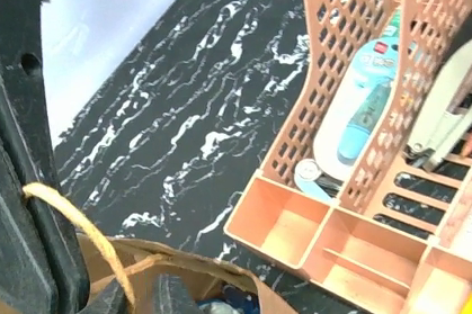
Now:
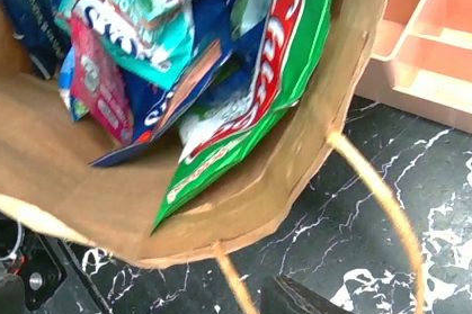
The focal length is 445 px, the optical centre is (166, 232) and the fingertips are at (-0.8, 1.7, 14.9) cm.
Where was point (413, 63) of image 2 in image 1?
[324, 266]
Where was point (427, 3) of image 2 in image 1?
[323, 232]
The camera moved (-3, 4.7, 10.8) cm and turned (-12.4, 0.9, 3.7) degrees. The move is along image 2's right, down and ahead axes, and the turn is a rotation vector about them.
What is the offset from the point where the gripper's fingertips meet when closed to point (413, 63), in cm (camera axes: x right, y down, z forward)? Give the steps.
Same point in image 1: (324, 266)
Lens distortion: small
Corrected for the turn = (324, 266) rotated by (12.4, -0.9, -3.7) degrees = (316, 159)
Parallax in x = 316 − 413 = -97 px
Pixels from centre = 316 − 166 = 150 px
Depth = (focal length × move right − pixels from centre × move ahead) / parallax = (445 × (-3) − 150 × 10.8) / (-97) = (-1335 − 1620) / (-97) = -2955 / (-97) = 30.5 cm
Right of the camera ≈ 17.2 cm
Down from the camera ≈ -11.8 cm
From the fingertips = (right, down, depth) − fingertips = (17.2, -11.8, 30.5) − (-0.8, 1.7, 14.9) = (18.0, -13.5, 15.6) cm
Between the fingers? no
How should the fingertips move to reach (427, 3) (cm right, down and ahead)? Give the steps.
Same point in image 1: (323, 232)
Lens distortion: small
Corrected for the turn = (323, 232) rotated by (12.4, -0.9, -3.7) degrees = (316, 124)
Parallax in y = 124 − 3 = 121 px
Pixels from centre = 124 − 232 = -108 px
Depth = (focal length × move down − pixels from centre × move ahead) / parallax = (445 × 4.7 − (-108) × 10.8) / 121 = (2091.5 − (-1166.4)) / 121 = 3257.9 / 121 = 26.9 cm
Right of the camera ≈ 16.0 cm
Down from the camera ≈ -14.1 cm
From the fingertips = (right, down, depth) − fingertips = (16.0, -14.1, 26.9) − (-0.8, 1.7, 14.9) = (16.8, -15.8, 12.0) cm
Between the fingers? no
